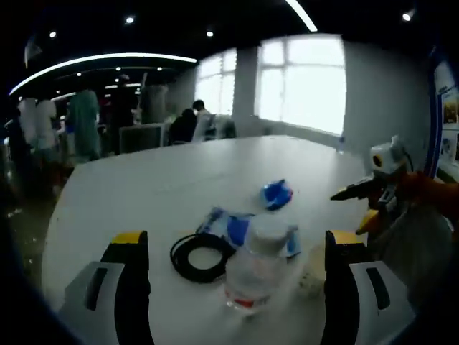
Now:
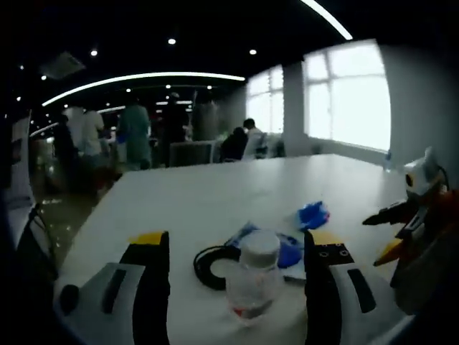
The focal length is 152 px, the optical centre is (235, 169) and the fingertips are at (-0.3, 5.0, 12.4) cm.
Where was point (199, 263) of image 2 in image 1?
[176, 255]
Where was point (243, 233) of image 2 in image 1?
[213, 218]
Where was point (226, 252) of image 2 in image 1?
[201, 240]
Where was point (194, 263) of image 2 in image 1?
[171, 256]
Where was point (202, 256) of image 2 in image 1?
[178, 247]
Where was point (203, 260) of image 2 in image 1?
[179, 252]
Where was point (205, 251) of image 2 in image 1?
[180, 242]
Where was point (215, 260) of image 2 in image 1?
[192, 250]
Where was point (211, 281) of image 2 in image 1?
[191, 273]
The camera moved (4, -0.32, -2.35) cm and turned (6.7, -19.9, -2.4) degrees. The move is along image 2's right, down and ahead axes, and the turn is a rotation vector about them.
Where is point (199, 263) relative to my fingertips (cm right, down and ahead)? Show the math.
Same point in image 1: (176, 255)
Lens distortion: too large to triangulate
Depth by eye ≈ 25.5 cm
Right of the camera ≈ -7.1 cm
Down from the camera ≈ 18.8 cm
From the fingertips = (right, down, depth) − fingertips = (-7.1, 18.8, 25.5) − (-0.3, 5.0, 12.4) = (-6.8, 13.8, 13.1) cm
Would the fingertips close on that exact spot? no
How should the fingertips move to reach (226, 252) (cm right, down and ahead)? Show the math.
Same point in image 1: (201, 240)
Lens distortion: too large to triangulate
Depth by eye ≈ 28.8 cm
Right of the camera ≈ -1.8 cm
Down from the camera ≈ 17.7 cm
From the fingertips = (right, down, depth) − fingertips = (-1.8, 17.7, 28.8) − (-0.3, 5.0, 12.4) = (-1.5, 12.7, 16.4) cm
Would the fingertips close on that exact spot? no
